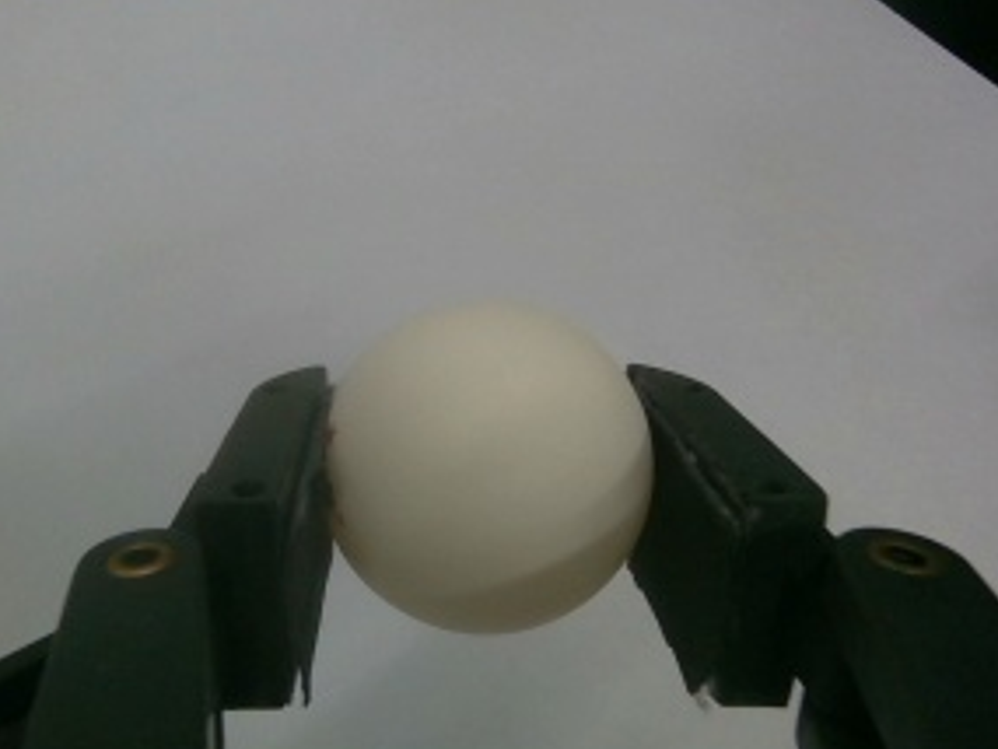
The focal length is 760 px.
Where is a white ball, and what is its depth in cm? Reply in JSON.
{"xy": [488, 460], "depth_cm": 7.3}
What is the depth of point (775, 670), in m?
0.065
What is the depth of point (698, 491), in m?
0.068
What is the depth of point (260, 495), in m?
0.065
